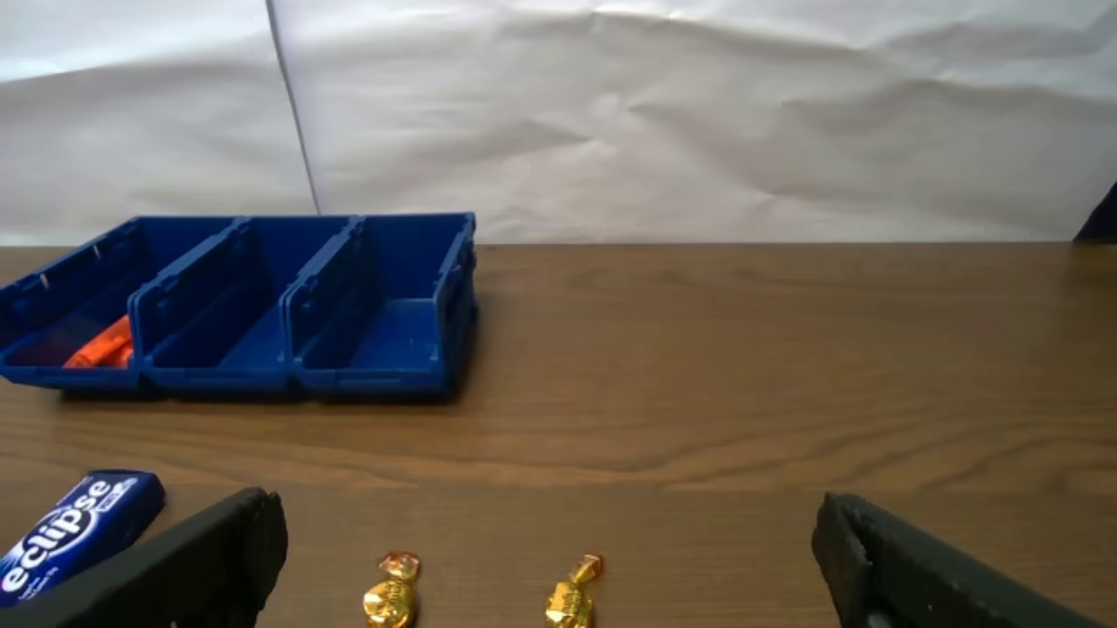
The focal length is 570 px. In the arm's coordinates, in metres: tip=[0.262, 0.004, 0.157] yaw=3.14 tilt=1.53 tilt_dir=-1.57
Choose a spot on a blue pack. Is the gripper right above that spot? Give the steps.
Blue pack: at (95, 524)
Where the gripper would land: below the picture
Error right in the picture ≈ -0.224 m
Error up in the picture ≈ 0.108 m
Picture right, in the arm's axes = (cos(yaw), sin(yaw)) = (cos(3.14), sin(3.14)) = (-1.000, 0.002)
Picture up, in the arm's axes = (-sin(yaw), cos(yaw)) = (-0.002, -1.000)
Move = error right * picture right + error up * picture up = -0.224 * (-1.000, 0.002) + 0.108 * (-0.002, -1.000) = (0.224, -0.108) m
Target = tip + move = (0.262, 0.004) + (0.224, -0.108) = (0.486, -0.104) m
Distance to move = sqrt(0.224^2 + (-0.108)^2) = 0.249 m
Lined up (within 0.02 m)? 0.249 >= 0.02, so no
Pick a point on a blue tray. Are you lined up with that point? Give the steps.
Blue tray: at (320, 304)
Where the gripper would land: below the picture
Error right in the picture ≈ -0.162 m
Error up in the picture ≈ 0.255 m
Picture right, in the arm's axes = (cos(yaw), sin(yaw)) = (cos(3.14), sin(3.14)) = (-1.000, 0.002)
Picture up, in the arm's axes = (-sin(yaw), cos(yaw)) = (-0.002, -1.000)
Move = error right * picture right + error up * picture up = -0.162 * (-1.000, 0.002) + 0.255 * (-0.002, -1.000) = (0.161, -0.255) m
Target = tip + move = (0.262, 0.004) + (0.161, -0.255) = (0.423, -0.251) m
Distance to move = sqrt(0.161^2 + (-0.255)^2) = 0.302 m
Lined up (within 0.02 m)? 0.302 >= 0.02, so no
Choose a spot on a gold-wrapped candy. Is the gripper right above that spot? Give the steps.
Gold-wrapped candy: at (390, 599)
Where the gripper would land: below the picture
Error right in the picture ≈ -0.082 m
Error up in the picture ≈ 0.087 m
Picture right, in the arm's axes = (cos(yaw), sin(yaw)) = (cos(3.14), sin(3.14)) = (-1.000, 0.002)
Picture up, in the arm's axes = (-sin(yaw), cos(yaw)) = (-0.002, -1.000)
Move = error right * picture right + error up * picture up = -0.082 * (-1.000, 0.002) + 0.087 * (-0.002, -1.000) = (0.082, -0.087) m
Target = tip + move = (0.262, 0.004) + (0.082, -0.087) = (0.344, -0.083) m
Distance to move = sqrt(0.082^2 + (-0.087)^2) = 0.120 m
Lined up (within 0.02 m)? 0.120 >= 0.02, so no
